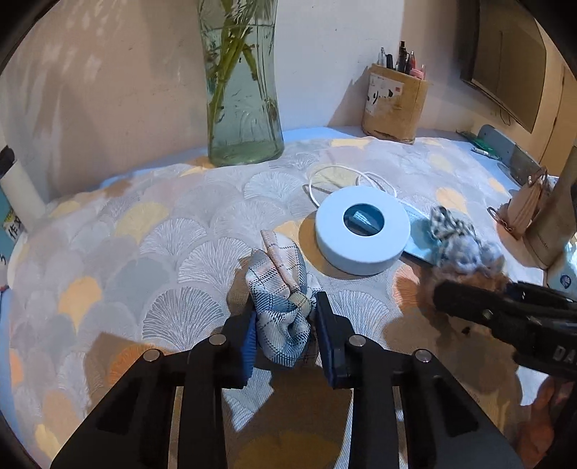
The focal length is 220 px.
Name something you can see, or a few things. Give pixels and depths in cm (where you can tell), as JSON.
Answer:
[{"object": "blue-and-cream plaid bow", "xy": [281, 307], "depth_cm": 10.4}, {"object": "glass vase", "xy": [242, 90]}, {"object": "pale blue round roll", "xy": [362, 235]}, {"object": "pen holder", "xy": [395, 105], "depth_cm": 24.8}]

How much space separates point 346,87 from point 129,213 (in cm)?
34.6

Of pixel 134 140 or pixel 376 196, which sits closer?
pixel 376 196

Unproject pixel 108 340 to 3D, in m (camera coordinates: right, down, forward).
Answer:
(-0.119, 0.067, 0.102)

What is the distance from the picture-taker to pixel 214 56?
151 mm

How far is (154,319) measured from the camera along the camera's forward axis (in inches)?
4.61

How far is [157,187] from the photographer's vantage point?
20.0 centimetres

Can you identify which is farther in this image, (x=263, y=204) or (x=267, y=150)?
(x=267, y=150)

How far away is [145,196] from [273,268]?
0.548 feet

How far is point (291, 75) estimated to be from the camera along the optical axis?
24.5 cm

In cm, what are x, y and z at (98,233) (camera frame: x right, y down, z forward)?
(-18.0, -0.7, 15.7)

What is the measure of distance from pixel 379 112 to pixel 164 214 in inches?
12.42

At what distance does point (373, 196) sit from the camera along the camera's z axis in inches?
6.13

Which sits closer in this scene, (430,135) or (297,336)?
(297,336)

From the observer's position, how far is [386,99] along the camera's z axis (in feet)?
0.821

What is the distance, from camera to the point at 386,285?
138mm

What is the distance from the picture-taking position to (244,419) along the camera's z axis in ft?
0.279

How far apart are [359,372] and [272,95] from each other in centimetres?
26.4
